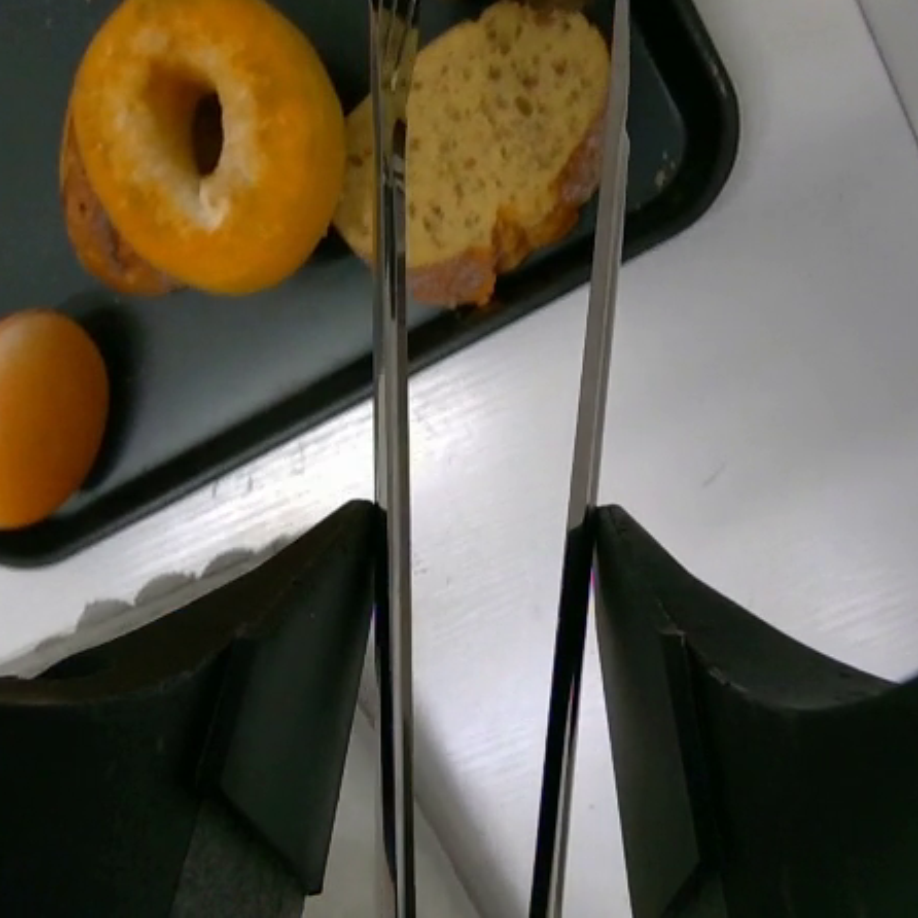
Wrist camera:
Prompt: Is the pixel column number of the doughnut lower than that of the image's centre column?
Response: yes

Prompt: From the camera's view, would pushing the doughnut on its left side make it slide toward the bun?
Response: no

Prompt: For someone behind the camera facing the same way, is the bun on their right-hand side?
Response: no

